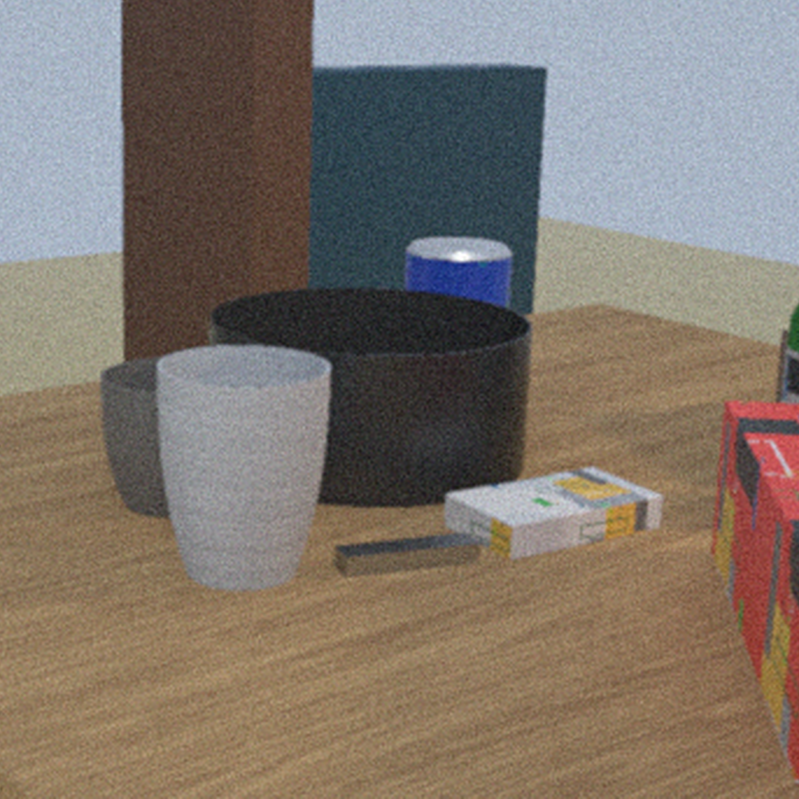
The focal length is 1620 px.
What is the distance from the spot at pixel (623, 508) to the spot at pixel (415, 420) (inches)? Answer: about 4.9 inches
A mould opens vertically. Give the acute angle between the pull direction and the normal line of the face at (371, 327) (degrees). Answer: about 90°
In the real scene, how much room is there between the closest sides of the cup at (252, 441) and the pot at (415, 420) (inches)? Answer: about 2.8 inches
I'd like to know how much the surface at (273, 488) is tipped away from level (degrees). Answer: about 83°
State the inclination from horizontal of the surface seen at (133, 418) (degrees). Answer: about 88°
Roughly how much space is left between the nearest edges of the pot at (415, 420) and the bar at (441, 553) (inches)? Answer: about 3.0 inches
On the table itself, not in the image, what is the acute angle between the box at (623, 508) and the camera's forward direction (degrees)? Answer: about 55°
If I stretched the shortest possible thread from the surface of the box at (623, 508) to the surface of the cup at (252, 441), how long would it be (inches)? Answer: about 3.7 inches
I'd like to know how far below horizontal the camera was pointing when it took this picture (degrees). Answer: about 15°
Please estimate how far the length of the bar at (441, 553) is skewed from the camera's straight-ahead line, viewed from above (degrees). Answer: about 67°
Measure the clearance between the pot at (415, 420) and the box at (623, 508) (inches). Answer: about 1.3 inches
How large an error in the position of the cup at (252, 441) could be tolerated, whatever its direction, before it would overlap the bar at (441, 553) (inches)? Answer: about 0.6 inches
